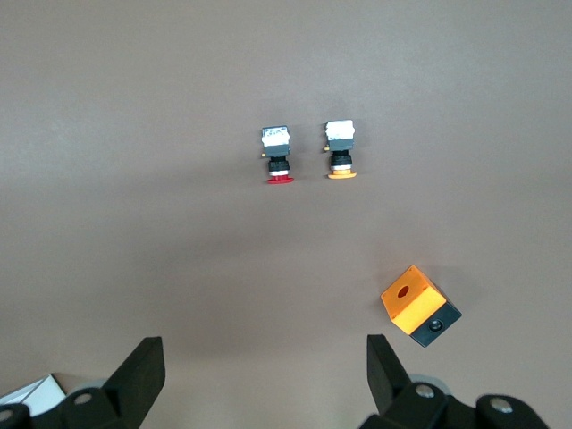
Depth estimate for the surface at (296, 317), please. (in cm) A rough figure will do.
It's 56 centimeters away.
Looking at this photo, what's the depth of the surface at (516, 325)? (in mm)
Roughly 548 millimeters from the viewpoint.
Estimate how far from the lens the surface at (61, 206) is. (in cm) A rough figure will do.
Looks like 53 centimeters.
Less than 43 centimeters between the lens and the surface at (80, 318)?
no
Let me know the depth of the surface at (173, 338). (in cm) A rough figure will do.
It's 58 centimeters away.
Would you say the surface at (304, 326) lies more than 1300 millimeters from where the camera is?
no
